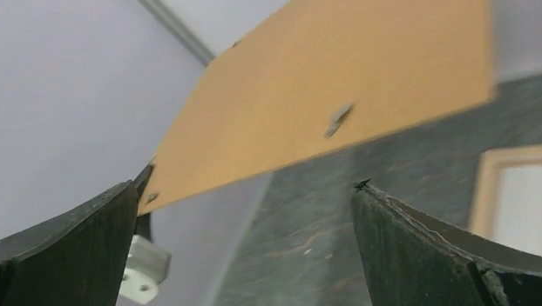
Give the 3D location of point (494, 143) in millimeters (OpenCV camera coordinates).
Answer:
(319, -13, 559)

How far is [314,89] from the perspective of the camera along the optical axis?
263mm

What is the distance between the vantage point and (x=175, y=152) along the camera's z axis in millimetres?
412

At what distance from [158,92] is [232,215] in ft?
1.081

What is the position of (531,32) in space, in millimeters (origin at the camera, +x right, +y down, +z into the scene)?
(381, -178, 573)

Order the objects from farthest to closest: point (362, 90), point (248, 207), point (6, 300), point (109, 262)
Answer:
point (248, 207) → point (362, 90) → point (109, 262) → point (6, 300)

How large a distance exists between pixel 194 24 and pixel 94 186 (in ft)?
1.329

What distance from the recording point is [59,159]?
0.642 metres

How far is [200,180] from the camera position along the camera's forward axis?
1.022ft

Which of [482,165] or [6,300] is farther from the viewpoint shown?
[482,165]

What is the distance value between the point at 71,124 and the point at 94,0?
25.7 cm

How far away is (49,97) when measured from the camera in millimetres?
640

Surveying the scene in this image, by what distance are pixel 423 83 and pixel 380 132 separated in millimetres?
32

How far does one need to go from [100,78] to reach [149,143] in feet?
0.522

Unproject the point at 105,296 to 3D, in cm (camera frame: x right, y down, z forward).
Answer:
(-5.1, 4.4, 11.3)

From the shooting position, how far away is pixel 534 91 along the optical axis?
0.571 m

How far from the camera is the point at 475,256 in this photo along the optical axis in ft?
0.257

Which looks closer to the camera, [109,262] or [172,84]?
[109,262]

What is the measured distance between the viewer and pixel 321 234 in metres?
0.665

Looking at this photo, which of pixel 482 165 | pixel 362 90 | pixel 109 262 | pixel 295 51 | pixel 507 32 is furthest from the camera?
pixel 507 32

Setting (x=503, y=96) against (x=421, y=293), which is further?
(x=503, y=96)

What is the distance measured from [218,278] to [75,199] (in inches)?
14.14

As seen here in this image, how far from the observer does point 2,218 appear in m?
0.574
